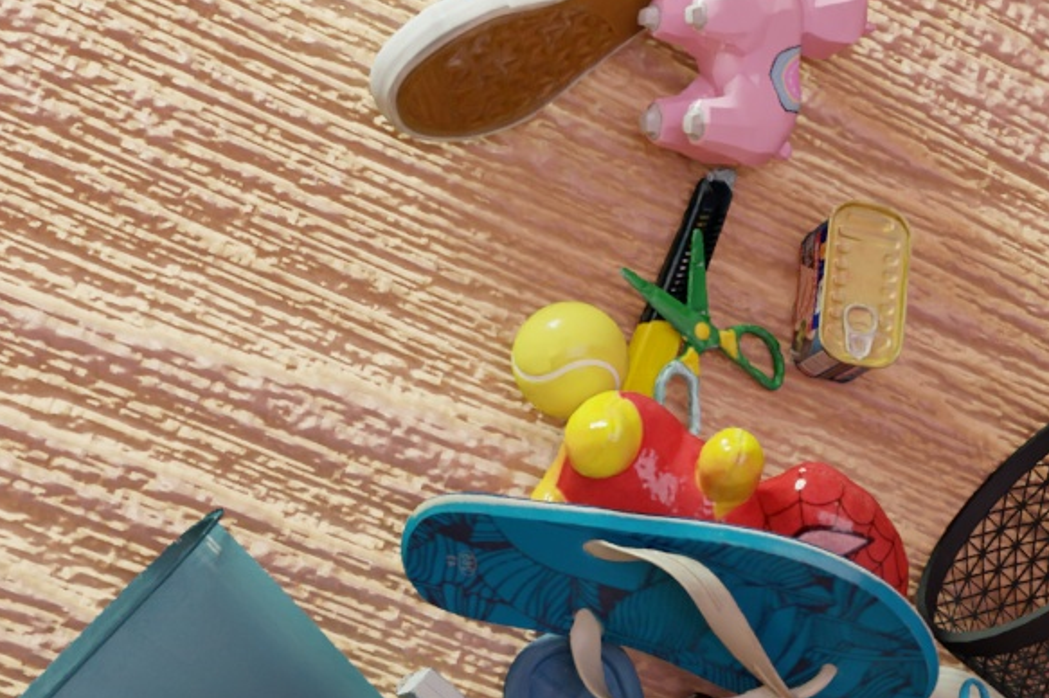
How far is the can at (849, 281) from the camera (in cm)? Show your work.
Opposite edges: (860, 201), (844, 383)
Actual span parallel to the image plane ~ 10.9 cm
Span in pixels = sqrt((860 - 844)**2 + (383 - 201)**2) = 183 px
Focal length ~ 1650 px
Depth = focal length * actual span / span in pixels = 1650 * 10.9 / 183 = 98.3 cm
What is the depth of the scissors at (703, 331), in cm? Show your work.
Opposite edges: (691, 232), (778, 388)
Actual span parallel to the image plane ~ 10.4 cm
Span in pixels = sqrt((778 - 691)**2 + (388 - 232)**2) = 179 px
Depth = focal length * actual span / span in pixels = 1650 * 10.4 / 179 = 95.9 cm
